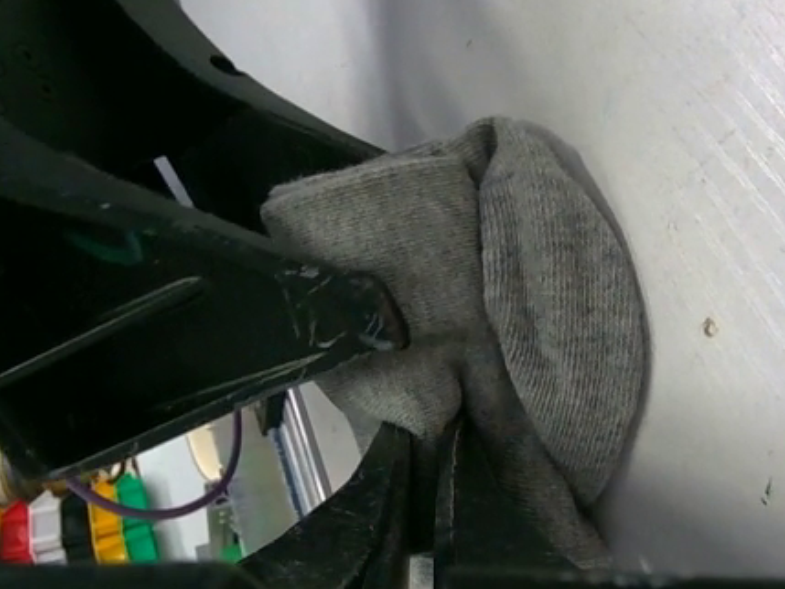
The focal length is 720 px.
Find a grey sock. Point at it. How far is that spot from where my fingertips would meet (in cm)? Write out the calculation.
Where the fingertips would meet: at (435, 433), depth ~ 14.9 cm
Grey sock: at (505, 269), depth ~ 12.7 cm
Ahead = object depth - fingertip depth = 12.7 - 14.9 = -2.2 cm
Right of the fingertips ~ 1.3 cm
Down from the fingertips ~ -3.2 cm
Total distance = sqrt(ahead**2 + right**2 + down**2) = sqrt((-2.2)**2 + 1.3**2 + (-3.2)**2) = 4.1 cm
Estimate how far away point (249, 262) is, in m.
0.12
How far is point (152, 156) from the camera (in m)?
0.18
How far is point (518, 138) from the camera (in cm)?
13.1
